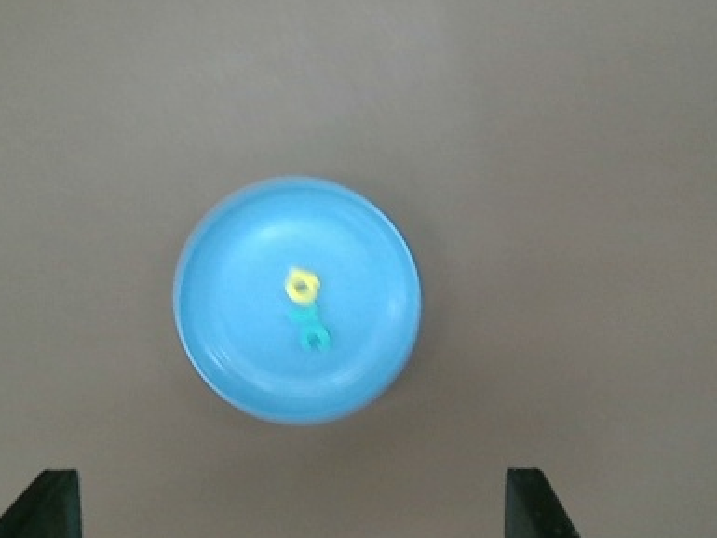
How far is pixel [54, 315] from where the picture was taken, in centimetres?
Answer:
60.0cm.
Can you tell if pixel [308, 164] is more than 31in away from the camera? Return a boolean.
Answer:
False
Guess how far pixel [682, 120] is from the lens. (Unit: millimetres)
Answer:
610mm.
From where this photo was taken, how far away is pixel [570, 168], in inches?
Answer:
24.0in.
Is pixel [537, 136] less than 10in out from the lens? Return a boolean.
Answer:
False
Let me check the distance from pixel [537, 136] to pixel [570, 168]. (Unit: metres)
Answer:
0.039m.
